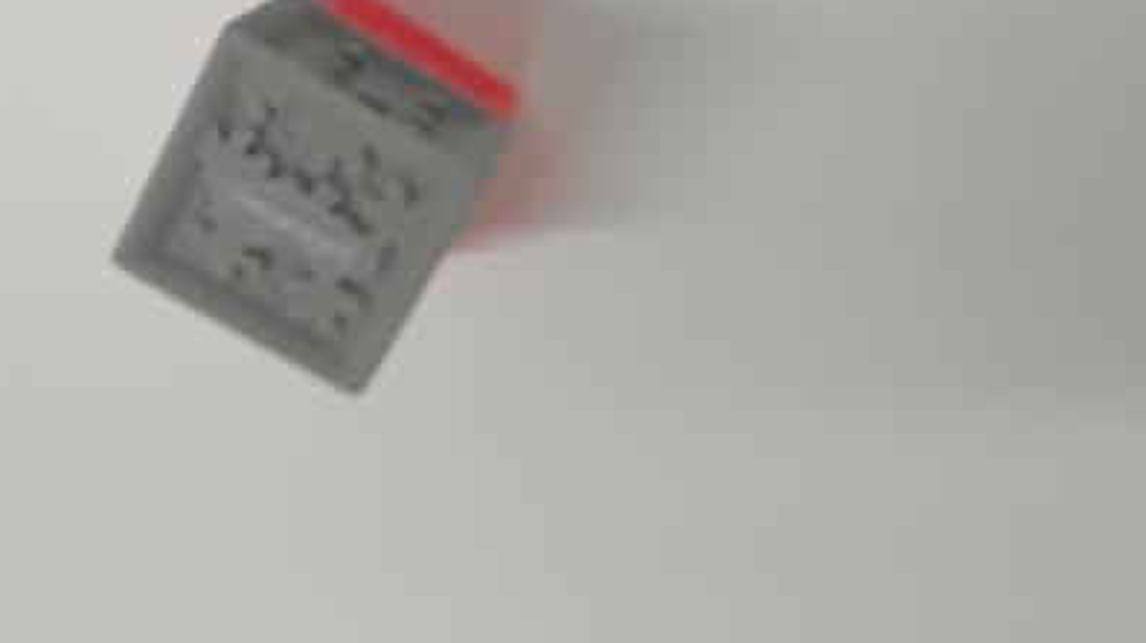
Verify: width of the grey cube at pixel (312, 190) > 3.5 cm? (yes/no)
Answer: yes
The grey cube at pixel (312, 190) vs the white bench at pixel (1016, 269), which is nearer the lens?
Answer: the grey cube
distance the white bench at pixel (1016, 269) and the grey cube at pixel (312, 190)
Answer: 198 mm
